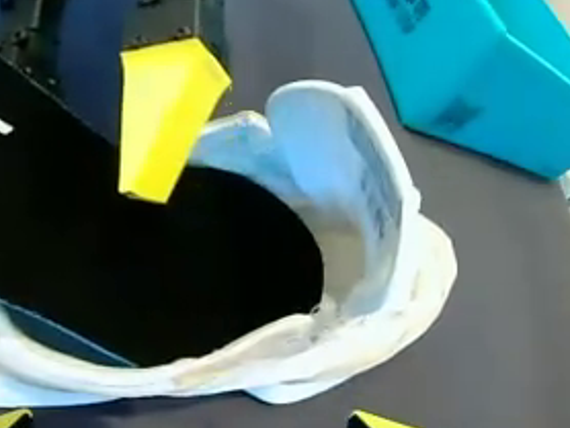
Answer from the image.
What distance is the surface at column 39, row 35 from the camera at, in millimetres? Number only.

118

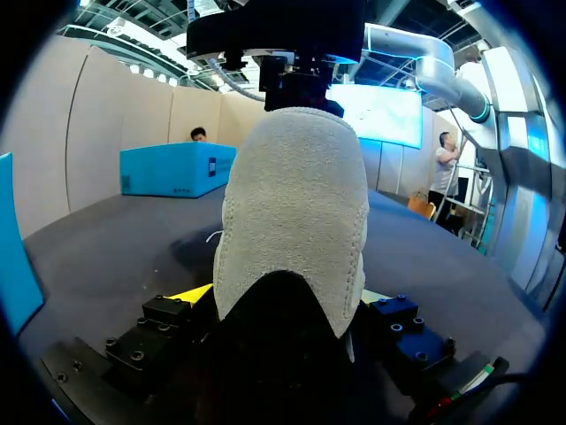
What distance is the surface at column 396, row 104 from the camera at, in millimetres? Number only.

1440

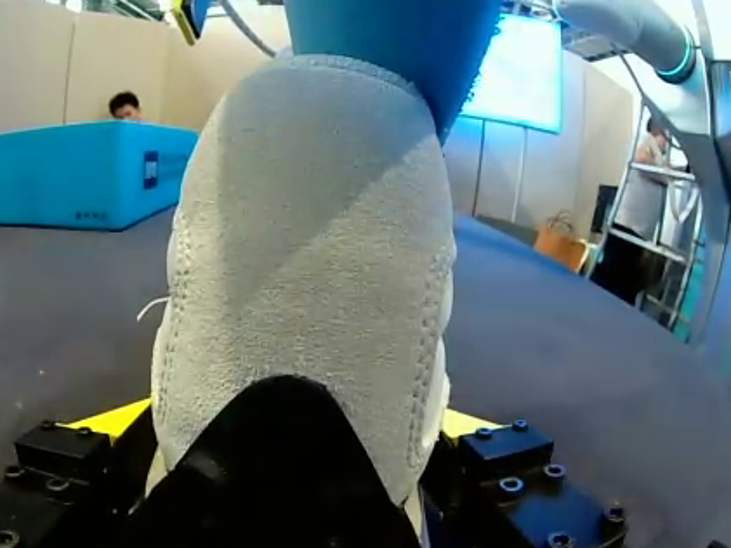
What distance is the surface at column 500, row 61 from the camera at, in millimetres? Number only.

1673

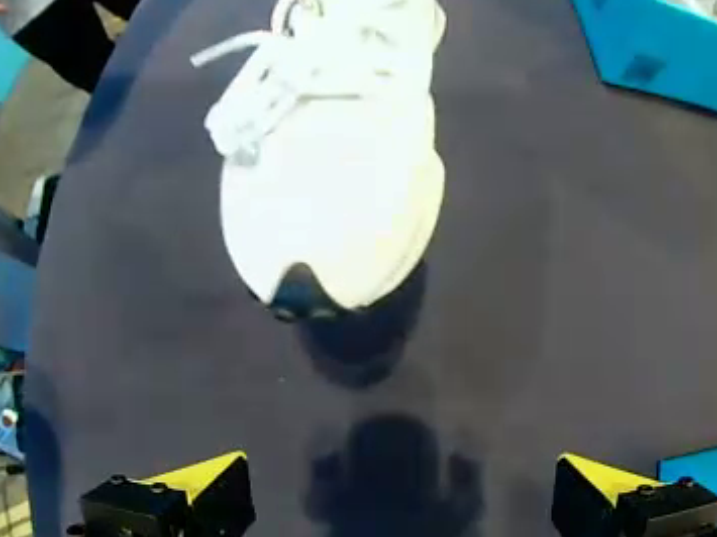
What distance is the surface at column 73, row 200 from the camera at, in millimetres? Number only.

413

